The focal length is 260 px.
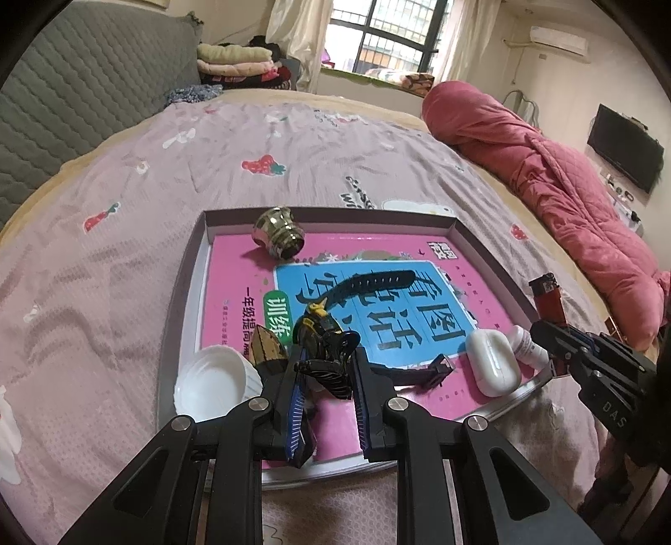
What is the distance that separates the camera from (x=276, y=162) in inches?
15.23

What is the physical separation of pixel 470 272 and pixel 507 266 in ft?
0.37

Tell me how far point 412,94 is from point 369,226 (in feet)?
9.98

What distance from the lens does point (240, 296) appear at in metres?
0.19

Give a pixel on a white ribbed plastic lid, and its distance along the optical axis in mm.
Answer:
(214,384), 121 mm

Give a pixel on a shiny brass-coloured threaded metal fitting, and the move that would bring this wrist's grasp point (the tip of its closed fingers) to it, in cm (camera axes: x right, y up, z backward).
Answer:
(277, 233), offset (-4.4, 7.9, -7.7)

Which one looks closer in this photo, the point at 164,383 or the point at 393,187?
the point at 164,383

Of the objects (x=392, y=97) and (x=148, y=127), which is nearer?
(x=148, y=127)

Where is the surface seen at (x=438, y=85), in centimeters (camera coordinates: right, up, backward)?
(41.8, 79.0, -72.0)

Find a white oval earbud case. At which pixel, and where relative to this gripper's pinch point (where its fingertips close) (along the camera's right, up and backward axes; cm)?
(493, 363), offset (12.0, -2.1, -2.9)

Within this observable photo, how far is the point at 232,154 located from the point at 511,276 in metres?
0.49

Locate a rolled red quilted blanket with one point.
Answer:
(545, 176)

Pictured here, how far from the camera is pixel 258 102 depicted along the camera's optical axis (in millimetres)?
868

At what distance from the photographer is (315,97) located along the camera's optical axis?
1170 millimetres

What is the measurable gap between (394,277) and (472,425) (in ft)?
0.56

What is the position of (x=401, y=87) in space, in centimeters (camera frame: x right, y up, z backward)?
(78.2, 225.0, -219.4)

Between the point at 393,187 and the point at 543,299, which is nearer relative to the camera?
the point at 543,299

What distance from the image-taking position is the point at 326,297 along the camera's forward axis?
179mm

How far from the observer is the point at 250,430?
6.3 centimetres

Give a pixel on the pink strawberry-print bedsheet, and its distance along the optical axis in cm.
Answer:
[126,260], 18.8 cm

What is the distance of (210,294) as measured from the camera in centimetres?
18.9

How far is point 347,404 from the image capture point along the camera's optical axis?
0.15m

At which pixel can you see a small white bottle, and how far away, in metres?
[526, 344], 0.173 metres
